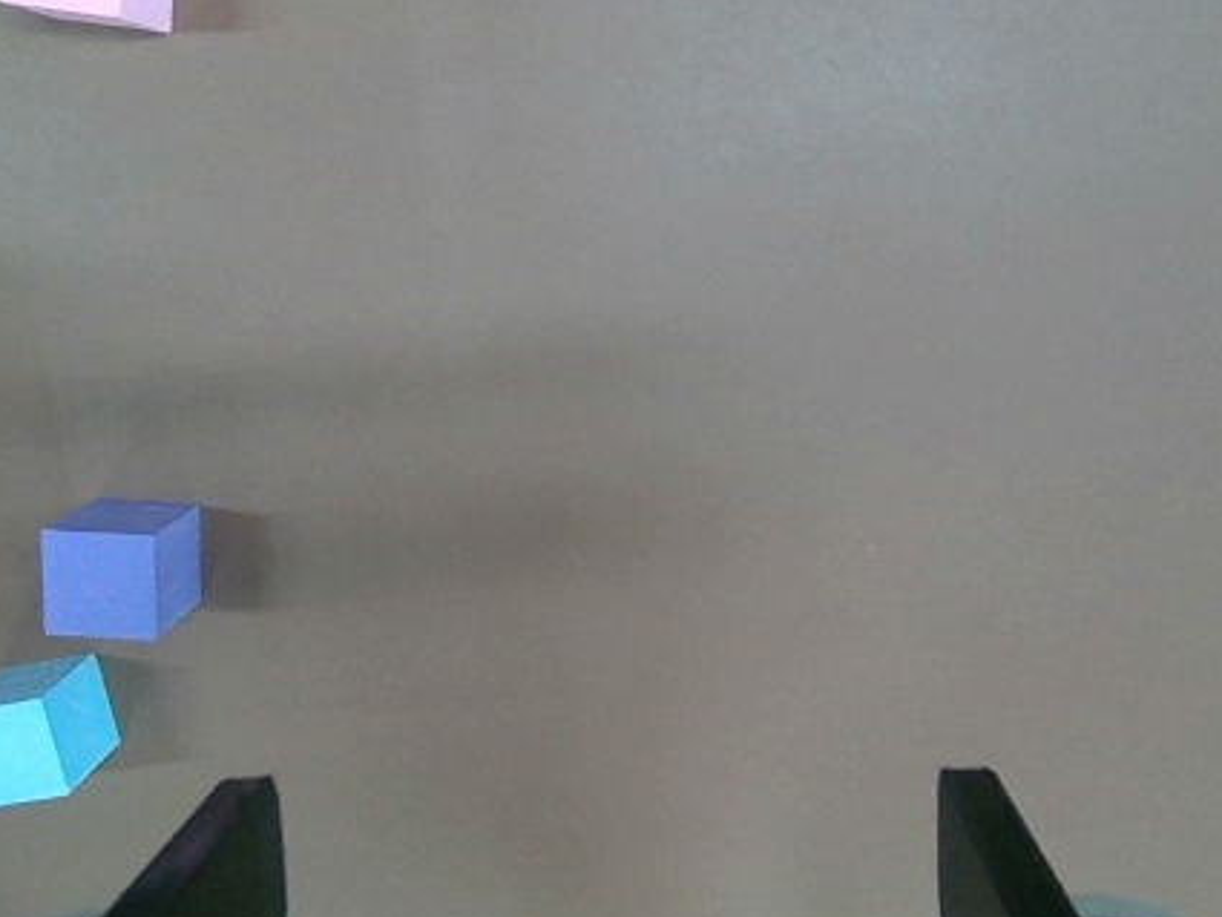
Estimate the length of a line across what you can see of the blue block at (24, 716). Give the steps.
Real size ≈ 7.9 cm
Edges: (10, 667), (48, 796)
Size in pixels = √((48 - 10)² + (796 - 667)²) = 134 px
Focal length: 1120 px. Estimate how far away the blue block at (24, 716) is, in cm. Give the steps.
Depth = focal length × real size / size in pixels = 1120 × 7.9 / 134 = 66.0 cm
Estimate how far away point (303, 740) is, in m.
0.674
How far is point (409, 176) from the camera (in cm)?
61.3
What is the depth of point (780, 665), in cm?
66.7
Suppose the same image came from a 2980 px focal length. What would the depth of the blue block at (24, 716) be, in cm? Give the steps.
Depth = focal length × real size / size in pixels = 2980 × 7.9 / 134 = 175.7 cm
